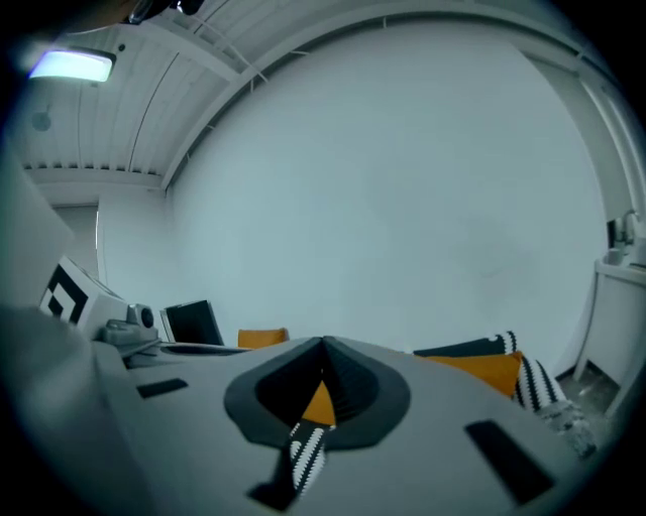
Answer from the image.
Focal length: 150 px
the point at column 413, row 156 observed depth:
19.8 inches
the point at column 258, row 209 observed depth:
32.4 inches
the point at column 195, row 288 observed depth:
48.9 inches
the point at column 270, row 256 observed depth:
32.7 inches
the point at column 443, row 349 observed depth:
20.0 inches
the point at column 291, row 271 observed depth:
31.0 inches
